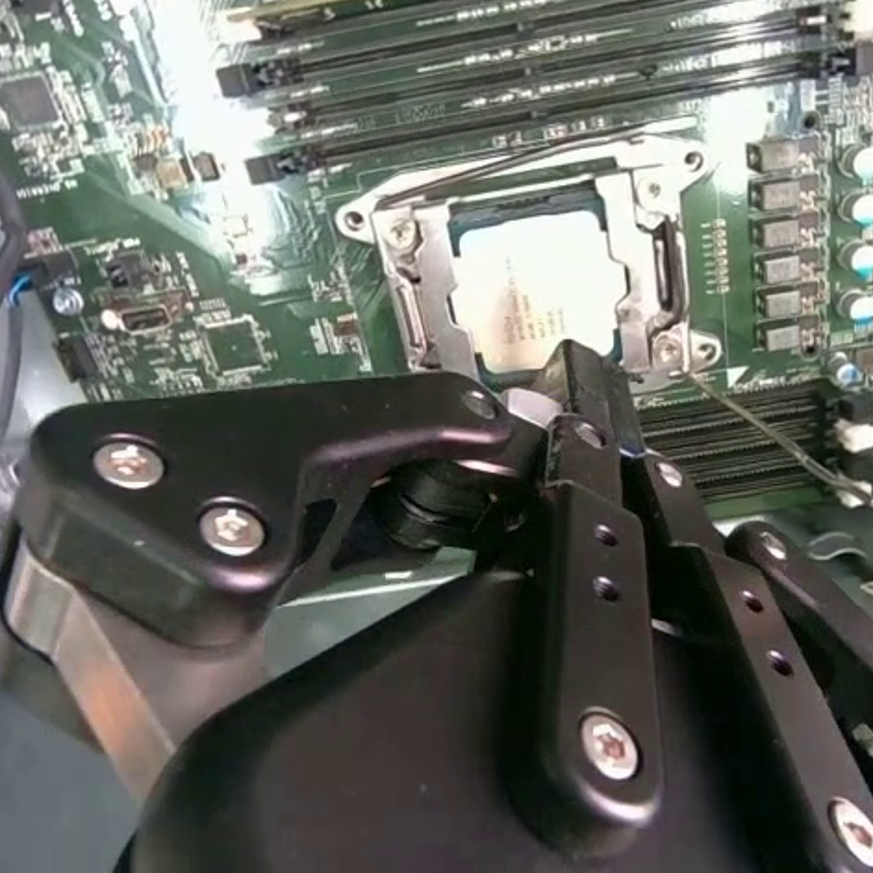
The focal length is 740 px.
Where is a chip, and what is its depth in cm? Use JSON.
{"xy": [25, 95], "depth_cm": 19.0}
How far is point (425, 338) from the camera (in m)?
0.216
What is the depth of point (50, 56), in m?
0.185
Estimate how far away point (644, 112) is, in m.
0.195
